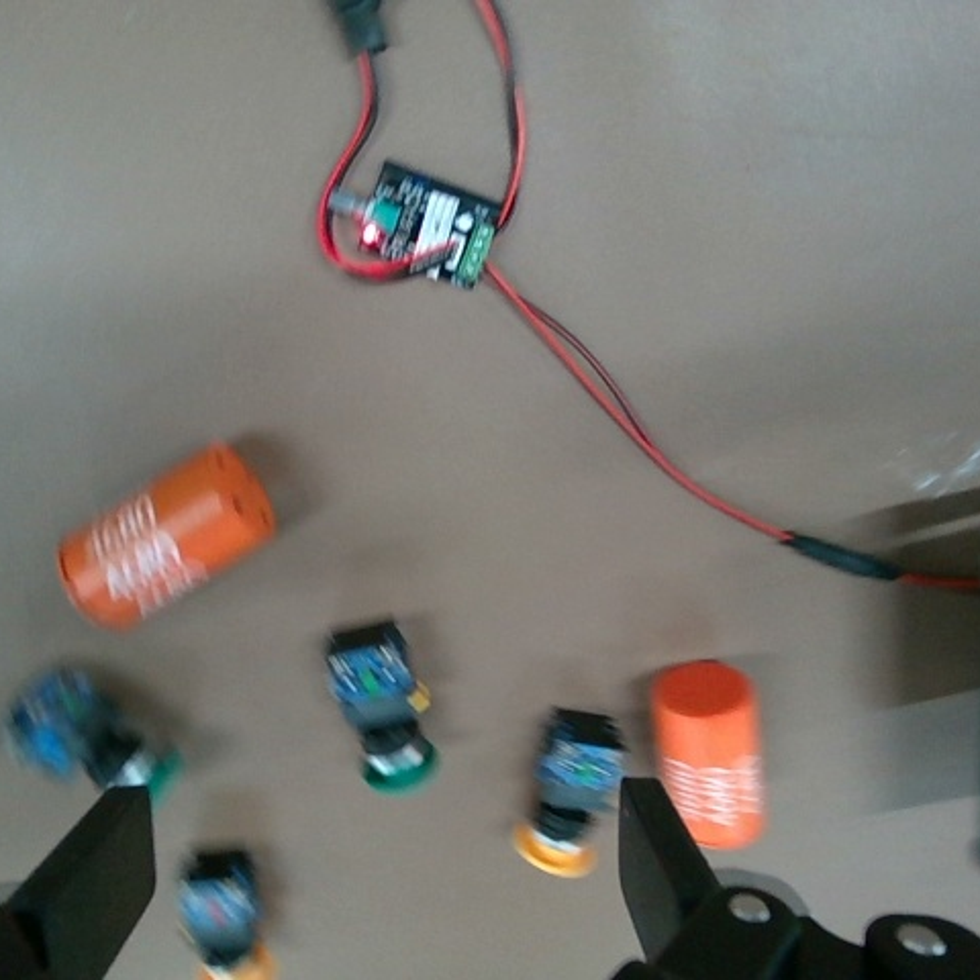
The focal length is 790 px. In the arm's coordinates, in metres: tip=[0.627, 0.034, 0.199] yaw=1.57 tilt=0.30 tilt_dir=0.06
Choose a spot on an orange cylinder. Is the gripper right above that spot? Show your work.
Orange cylinder: pixel (201, 515)
Spot straight below the gripper: (407, 464)
Gap right in the picture: about -0.082 m
Gap up in the picture: about -0.004 m
Picture right, in the arm's axes = (cos(yaw), sin(yaw)) = (cos(1.57), sin(1.57)) = (0.001, 1.000)
Picture up, in the arm's axes = (-sin(yaw), cos(yaw)) = (-1.000, 0.001)
Move = gap right * picture right + gap up * picture up = -0.082 * (0.001, 1.000) + (-0.004) * (-1.000, 0.001) = (0.004, -0.082) m
Goal = tip + move = (0.627, 0.034) + (0.004, -0.082) = (0.631, -0.048) m
Length of the move = sqrt(0.004^2 + (-0.082)^2) = 0.082 m
Lined up (within 0.02 m)? 0.082 >= 0.02, so no
